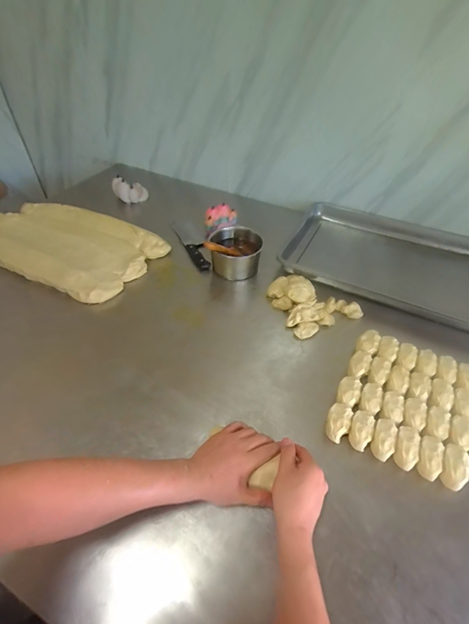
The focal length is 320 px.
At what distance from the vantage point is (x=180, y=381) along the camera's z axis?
708mm

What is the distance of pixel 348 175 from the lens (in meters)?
1.124

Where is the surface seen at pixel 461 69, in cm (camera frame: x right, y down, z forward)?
(57.0, -61.0, 80.4)

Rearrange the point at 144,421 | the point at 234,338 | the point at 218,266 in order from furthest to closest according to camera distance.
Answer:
the point at 218,266, the point at 234,338, the point at 144,421

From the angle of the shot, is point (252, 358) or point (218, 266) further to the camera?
point (218, 266)

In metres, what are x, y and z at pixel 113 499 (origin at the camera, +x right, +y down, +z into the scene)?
(-0.158, 0.245, 0.418)

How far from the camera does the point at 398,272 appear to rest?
1221 millimetres

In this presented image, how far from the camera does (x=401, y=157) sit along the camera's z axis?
100.7 cm

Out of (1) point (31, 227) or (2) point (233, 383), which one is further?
(1) point (31, 227)

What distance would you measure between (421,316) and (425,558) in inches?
22.56

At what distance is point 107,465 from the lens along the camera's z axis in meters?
0.428

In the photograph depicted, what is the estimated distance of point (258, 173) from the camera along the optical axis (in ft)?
4.324

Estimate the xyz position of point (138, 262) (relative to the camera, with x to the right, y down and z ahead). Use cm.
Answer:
(-29.5, -15.4, 98.5)

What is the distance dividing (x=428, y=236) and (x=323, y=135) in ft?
1.642

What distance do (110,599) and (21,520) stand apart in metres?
0.193

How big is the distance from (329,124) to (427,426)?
94.7cm

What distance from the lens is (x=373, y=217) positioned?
3.812 ft

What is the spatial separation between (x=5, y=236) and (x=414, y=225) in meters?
1.306

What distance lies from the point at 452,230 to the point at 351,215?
1.088 ft

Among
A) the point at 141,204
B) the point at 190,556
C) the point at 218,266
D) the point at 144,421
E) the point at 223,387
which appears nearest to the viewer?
the point at 190,556

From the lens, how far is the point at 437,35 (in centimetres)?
77.6

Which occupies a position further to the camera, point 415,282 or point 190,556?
point 415,282

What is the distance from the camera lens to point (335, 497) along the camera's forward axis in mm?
548
